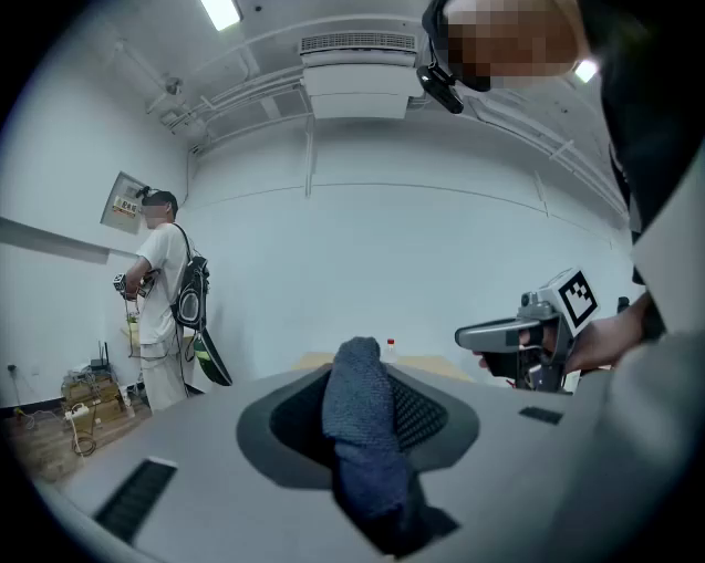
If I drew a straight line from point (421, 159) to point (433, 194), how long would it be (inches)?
approx 16.5 in
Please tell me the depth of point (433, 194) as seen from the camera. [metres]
It's about 1.309 m away.
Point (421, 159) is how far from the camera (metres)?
It's about 1.355 m away.
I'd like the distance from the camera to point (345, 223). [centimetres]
Estimated at 138.0 cm.
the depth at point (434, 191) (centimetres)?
It's roughly 131.0 cm from the lens.
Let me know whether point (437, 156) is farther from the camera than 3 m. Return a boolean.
false
